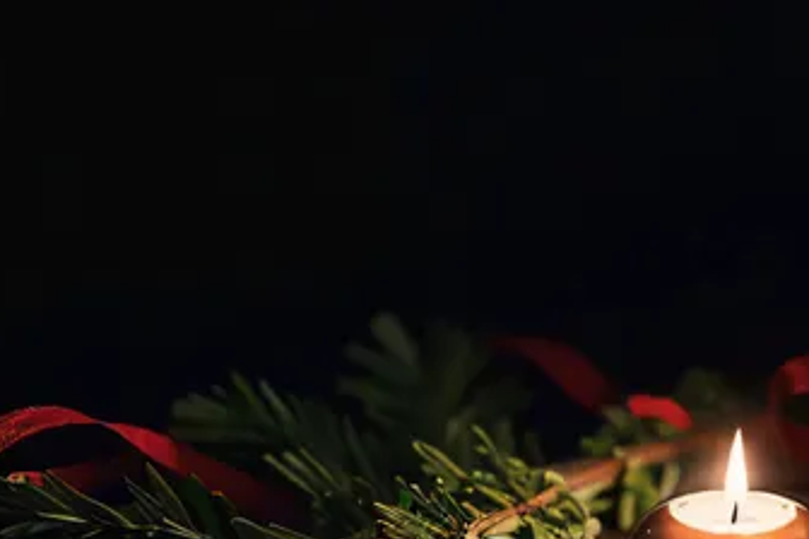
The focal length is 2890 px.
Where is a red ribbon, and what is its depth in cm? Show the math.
Location: (588, 381)
Opposite edges: (497, 338), (692, 427)
Span in the image = sqrt((692 - 497)^2 + (427 - 338)^2) = 214 px
Physical span ≈ 7.2 cm
Distance from the camera = focal length * physical span / span in the image = 2890 * 7.2 / 214 = 97.2 cm
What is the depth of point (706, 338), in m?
1.150
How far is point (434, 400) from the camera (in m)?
0.898
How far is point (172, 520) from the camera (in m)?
0.751
